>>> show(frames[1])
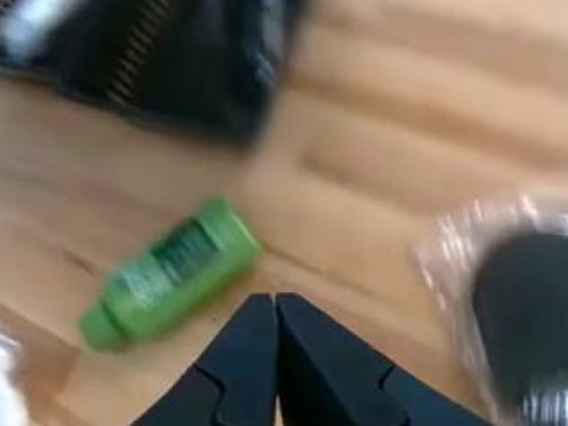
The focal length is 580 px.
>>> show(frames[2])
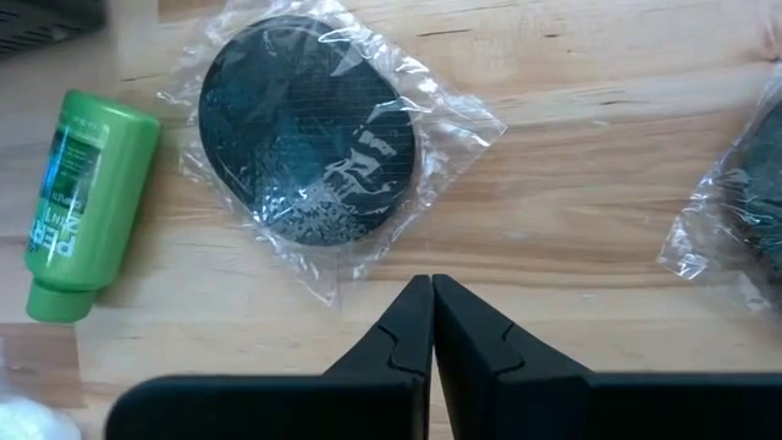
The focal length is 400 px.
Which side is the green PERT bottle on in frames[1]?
Left
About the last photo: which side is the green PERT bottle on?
Left
